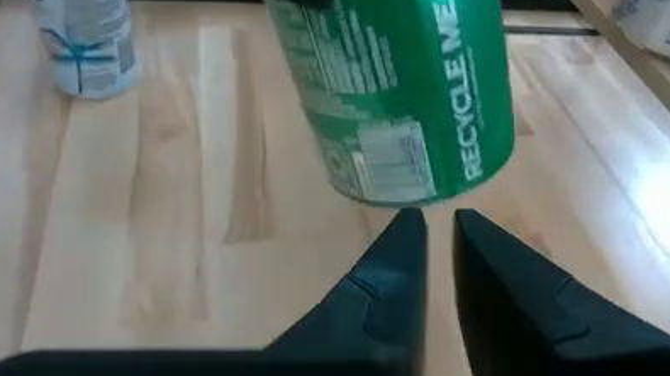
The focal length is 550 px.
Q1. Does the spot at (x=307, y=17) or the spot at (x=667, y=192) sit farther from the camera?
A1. The spot at (x=667, y=192)

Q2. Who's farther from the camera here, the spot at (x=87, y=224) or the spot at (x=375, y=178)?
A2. The spot at (x=87, y=224)

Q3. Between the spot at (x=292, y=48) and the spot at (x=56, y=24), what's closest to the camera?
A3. The spot at (x=292, y=48)

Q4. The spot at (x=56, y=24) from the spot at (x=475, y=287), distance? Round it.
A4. Approx. 36cm

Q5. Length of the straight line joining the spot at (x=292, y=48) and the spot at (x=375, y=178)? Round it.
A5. Approx. 4cm

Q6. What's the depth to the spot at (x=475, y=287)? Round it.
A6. Approx. 8cm

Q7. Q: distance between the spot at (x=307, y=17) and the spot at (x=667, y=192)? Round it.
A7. Approx. 39cm

